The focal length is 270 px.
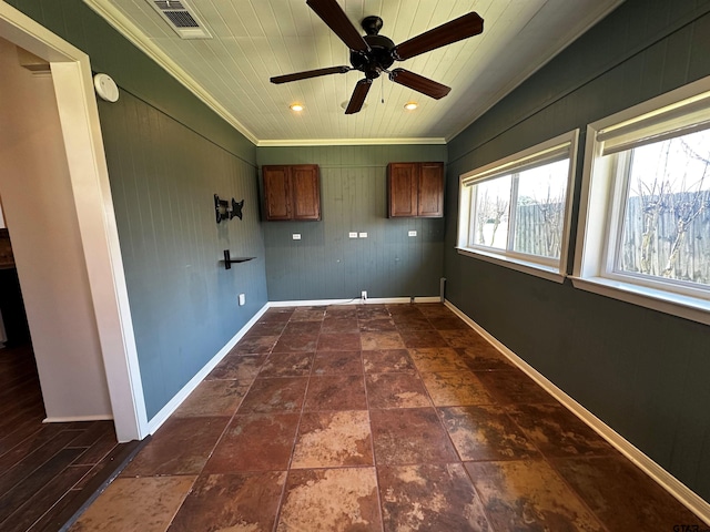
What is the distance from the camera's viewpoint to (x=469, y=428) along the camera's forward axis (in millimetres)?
1798

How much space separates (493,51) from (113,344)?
10.5ft

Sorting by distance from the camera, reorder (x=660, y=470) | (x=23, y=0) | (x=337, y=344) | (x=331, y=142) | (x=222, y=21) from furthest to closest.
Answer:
(x=331, y=142) → (x=337, y=344) → (x=222, y=21) → (x=660, y=470) → (x=23, y=0)

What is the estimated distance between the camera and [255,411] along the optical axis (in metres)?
2.01

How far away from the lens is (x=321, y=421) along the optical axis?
1.89 meters

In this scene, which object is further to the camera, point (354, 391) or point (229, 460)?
point (354, 391)

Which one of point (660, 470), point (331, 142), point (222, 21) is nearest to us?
point (660, 470)

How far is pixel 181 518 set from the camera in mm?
1284

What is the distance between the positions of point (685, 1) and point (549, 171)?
1.10 meters

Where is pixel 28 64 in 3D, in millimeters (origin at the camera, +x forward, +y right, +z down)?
(1427, -1720, -1060)

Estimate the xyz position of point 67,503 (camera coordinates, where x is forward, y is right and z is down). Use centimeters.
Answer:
(134, -142, 117)

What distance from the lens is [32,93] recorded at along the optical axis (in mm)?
1484

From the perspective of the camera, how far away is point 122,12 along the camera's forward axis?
1.57m

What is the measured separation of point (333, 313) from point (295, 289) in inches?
31.9

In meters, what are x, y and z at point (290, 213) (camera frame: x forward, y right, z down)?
(3.98, -0.95, -0.77)

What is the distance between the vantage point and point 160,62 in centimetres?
197

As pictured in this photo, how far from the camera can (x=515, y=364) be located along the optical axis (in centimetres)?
254

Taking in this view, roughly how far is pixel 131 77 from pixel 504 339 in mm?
3677

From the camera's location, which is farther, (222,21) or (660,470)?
(222,21)

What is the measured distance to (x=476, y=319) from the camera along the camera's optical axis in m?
3.36

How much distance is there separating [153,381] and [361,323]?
2337mm

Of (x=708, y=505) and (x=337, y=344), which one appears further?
(x=337, y=344)

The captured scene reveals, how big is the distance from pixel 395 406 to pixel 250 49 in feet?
9.17
